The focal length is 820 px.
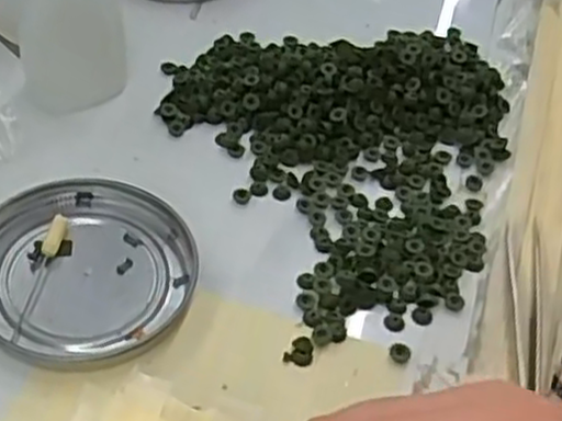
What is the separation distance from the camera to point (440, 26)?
1.573ft

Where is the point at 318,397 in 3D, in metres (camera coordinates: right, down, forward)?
(0.012, 0.061, 0.270)

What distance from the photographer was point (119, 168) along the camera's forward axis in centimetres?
33.1

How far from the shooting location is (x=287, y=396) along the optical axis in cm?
26.9

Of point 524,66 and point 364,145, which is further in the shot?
point 524,66

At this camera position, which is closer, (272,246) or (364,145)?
(272,246)

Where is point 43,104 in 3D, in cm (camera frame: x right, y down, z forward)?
(-10.1, -4.5, 34.4)

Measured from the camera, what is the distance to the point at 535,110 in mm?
374

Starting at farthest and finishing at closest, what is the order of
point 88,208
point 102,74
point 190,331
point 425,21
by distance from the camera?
point 425,21 → point 102,74 → point 88,208 → point 190,331

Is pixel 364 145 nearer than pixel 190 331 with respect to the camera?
No

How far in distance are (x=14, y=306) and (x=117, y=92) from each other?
121 mm

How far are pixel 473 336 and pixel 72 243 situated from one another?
148 mm

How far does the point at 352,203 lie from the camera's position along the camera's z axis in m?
0.330

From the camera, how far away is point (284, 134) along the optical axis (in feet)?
1.130

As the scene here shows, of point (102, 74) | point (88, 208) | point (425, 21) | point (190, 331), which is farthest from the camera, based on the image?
point (425, 21)

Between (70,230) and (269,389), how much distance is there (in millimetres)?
97

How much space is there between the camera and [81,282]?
28.9cm

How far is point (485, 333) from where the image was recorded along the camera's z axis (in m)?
0.295

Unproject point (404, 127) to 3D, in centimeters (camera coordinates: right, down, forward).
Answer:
(5.3, -3.6, 36.2)

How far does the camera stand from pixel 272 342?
283 mm

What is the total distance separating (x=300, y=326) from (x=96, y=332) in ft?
0.230

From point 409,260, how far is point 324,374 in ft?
0.192

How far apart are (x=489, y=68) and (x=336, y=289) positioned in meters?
0.157
